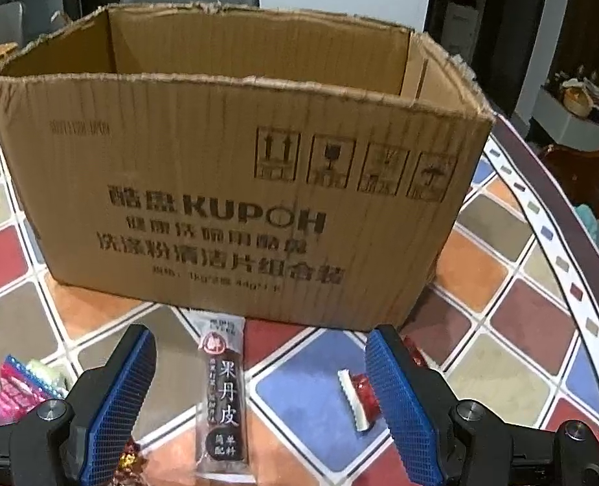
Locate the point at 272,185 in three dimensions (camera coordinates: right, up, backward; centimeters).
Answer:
(-1.1, 2.4, -16.4)

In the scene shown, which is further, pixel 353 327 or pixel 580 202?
pixel 580 202

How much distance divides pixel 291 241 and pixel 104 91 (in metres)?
0.107

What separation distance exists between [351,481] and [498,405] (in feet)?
0.342

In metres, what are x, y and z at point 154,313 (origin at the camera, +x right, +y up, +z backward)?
(-0.089, -0.045, -0.235)

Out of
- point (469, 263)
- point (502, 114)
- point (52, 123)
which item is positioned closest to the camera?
point (52, 123)

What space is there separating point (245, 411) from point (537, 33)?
282.8cm

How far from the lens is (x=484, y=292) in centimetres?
27.9

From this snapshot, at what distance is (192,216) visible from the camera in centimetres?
18.1

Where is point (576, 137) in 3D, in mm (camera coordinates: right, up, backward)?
(1557, 551, -1773)

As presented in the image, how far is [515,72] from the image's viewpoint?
240.6cm

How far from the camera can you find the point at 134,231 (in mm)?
192

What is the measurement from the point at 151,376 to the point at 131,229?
101mm

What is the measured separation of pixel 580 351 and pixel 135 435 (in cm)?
30.6

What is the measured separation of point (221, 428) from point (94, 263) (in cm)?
12.1

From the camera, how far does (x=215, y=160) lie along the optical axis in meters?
0.158

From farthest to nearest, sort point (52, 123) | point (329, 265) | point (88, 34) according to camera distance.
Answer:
point (88, 34) > point (329, 265) > point (52, 123)

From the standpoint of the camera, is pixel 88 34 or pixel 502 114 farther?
pixel 502 114

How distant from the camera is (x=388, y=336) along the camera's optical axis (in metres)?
0.115

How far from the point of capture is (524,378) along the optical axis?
0.740 feet

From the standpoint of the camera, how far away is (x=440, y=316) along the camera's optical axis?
25.9 centimetres

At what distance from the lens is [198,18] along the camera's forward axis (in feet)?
0.793

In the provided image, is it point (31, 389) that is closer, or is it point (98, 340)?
point (31, 389)
